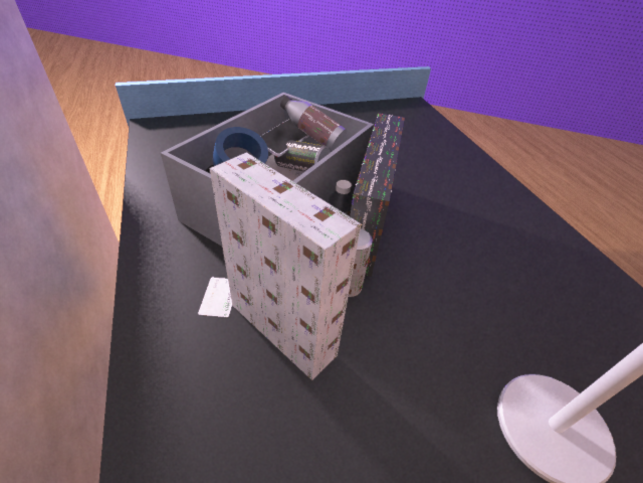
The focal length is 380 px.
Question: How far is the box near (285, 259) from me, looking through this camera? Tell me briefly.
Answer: Somewhere near 17.9 in.

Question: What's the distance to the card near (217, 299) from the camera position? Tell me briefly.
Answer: Depth: 27.0 in.

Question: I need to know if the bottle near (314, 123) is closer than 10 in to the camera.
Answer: no

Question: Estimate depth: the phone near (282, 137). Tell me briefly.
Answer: Around 34.5 in.

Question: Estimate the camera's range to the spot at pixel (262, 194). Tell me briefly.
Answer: Approximately 17.5 in.

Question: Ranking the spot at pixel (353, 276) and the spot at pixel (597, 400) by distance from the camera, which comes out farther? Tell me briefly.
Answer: Probably the spot at pixel (353, 276).

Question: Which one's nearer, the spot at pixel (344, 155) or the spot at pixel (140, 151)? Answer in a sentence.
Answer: The spot at pixel (344, 155) is closer.

